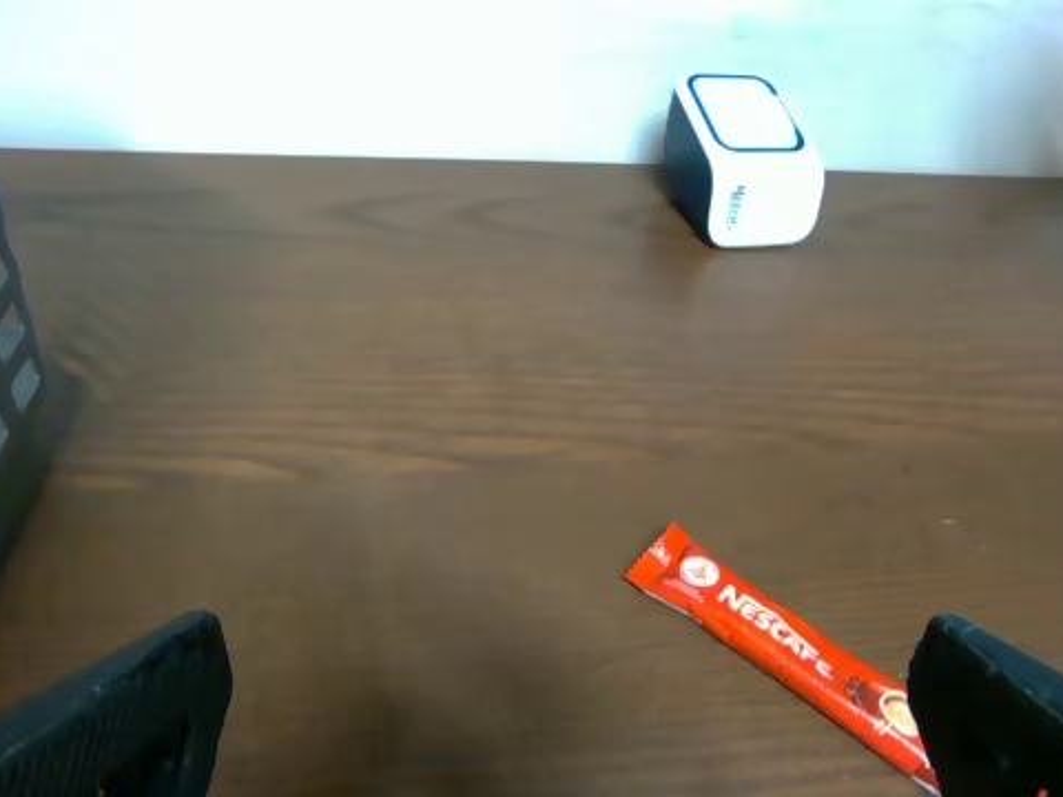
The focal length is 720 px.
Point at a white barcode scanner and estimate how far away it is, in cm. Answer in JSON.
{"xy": [745, 169], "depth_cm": 48.1}
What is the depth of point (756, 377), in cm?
40.1
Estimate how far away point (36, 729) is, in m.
0.066
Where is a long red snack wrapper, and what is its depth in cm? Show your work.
Pixel: (676, 572)
Endpoints: (782, 683), (816, 634)
Span in the image = √((816 - 782)² + (683 - 634)²) = 60 px
Actual span ≈ 2.3 cm
Depth = focal length × actual span / span in the image = 720 × 2.3 / 60 = 27.6 cm
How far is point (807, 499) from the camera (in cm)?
33.3
